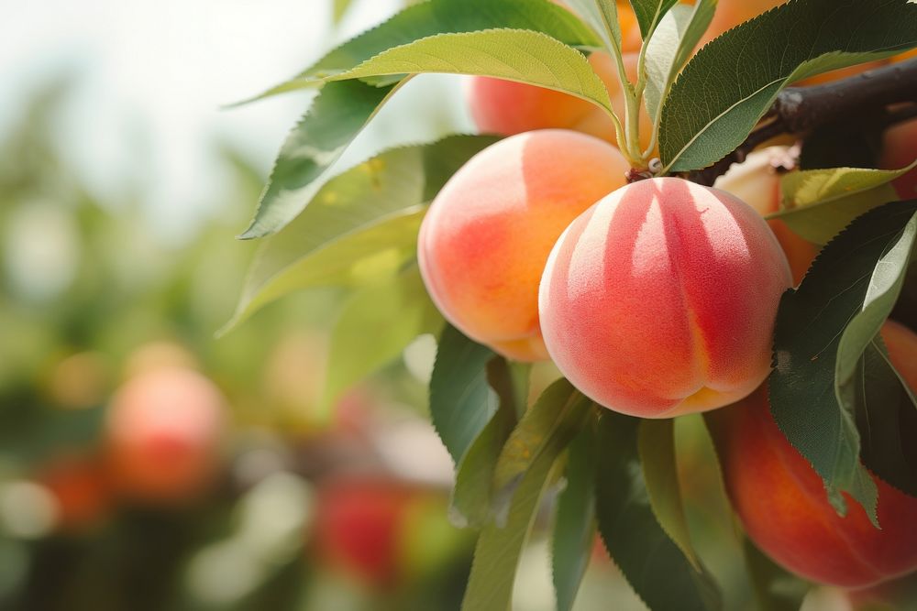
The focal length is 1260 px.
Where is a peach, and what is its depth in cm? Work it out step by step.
Location: (664, 299)
Edge pixels: (552, 357), (776, 240)
Apparent span = √((776 − 552)² + (357 − 240)²) = 253 px
Real span ≈ 7.2 cm
Distance from the camera = focal length × real span ÷ apparent span = 1260 × 7.2 ÷ 253 = 35.9 cm
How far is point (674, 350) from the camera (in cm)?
35.4
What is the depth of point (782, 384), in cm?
35.9
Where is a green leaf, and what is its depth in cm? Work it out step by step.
Location: (494, 62)
Edge pixels: (332, 76), (593, 70)
Apparent span = √((593 − 332)² + (76 − 70)²) = 261 px
Real span ≈ 7.6 cm
Distance from the camera = focal length × real span ÷ apparent span = 1260 × 7.6 ÷ 261 = 36.7 cm
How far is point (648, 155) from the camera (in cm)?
39.6
